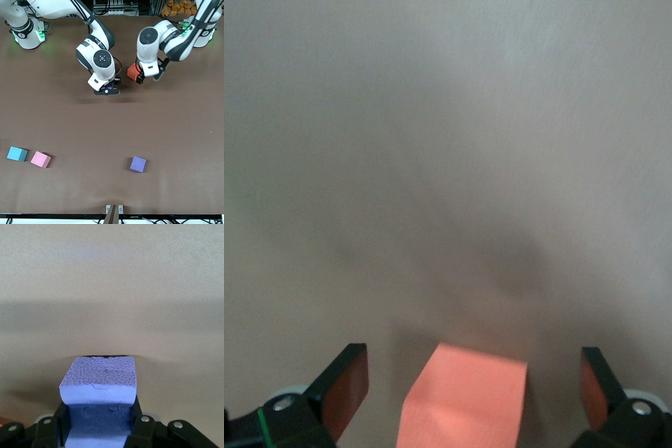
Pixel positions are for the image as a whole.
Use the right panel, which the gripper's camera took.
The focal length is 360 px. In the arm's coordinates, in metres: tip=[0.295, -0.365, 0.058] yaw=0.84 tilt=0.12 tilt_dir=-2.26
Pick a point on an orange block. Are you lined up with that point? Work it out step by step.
Orange block: at (466, 398)
Spot straight below the gripper: (494, 315)
Gap right in the image: about -0.009 m
Gap up in the image: about -0.029 m
Image right, in the arm's axes = (cos(yaw), sin(yaw)) = (cos(0.84), sin(0.84)) = (0.667, 0.745)
Image up, in the arm's axes = (-sin(yaw), cos(yaw)) = (-0.745, 0.667)
Move = gap right * image right + gap up * image up = -0.009 * (0.667, 0.745) + (-0.029) * (-0.745, 0.667) = (0.016, -0.026) m
New position = tip + move = (0.295, -0.365) + (0.016, -0.026) = (0.311, -0.391) m
Length of the move = sqrt(0.016^2 + (-0.026)^2) = 0.031 m
Lined up (within 0.02 m)? 0.031 >= 0.02, so no
